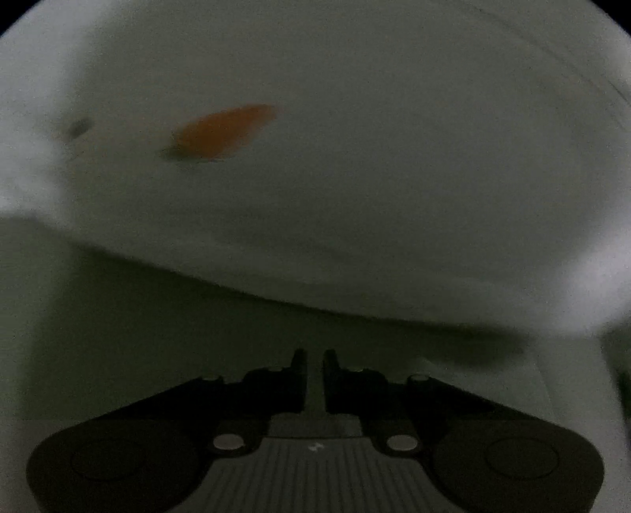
[request] What is the direct line distance between the surface at (139, 424) and the surface at (155, 111) in m? A rough figure will do.
[reply] 0.20 meters
[request] is the camera less than 0.1 meters away from the surface at (139, 424)
Yes or no?
[reply] yes
[request] So how far is the surface at (182, 180) from the surface at (214, 36) in m? A rough figure will do.
[reply] 0.11 meters
[request] Estimate how far the surface at (237, 44) lies from the surface at (231, 345) in the physical scene. I need it in m. A rough figure will do.
[reply] 0.25 meters
[request] Measured from the camera, is the surface at (182, 180) farther than the surface at (237, 44)? Yes or no?
[reply] yes
[request] Is the surface at (155, 111) less than 0.1 meters from the camera? Yes or no?
[reply] no
[request] I want the depth gap: how far behind the surface at (214, 36) is the surface at (231, 345) in m? A rough figure will do.
[reply] 0.14 meters
[request] I'm checking: the surface at (516, 130) further than 0.24 meters from the camera? Yes or no?
[reply] no
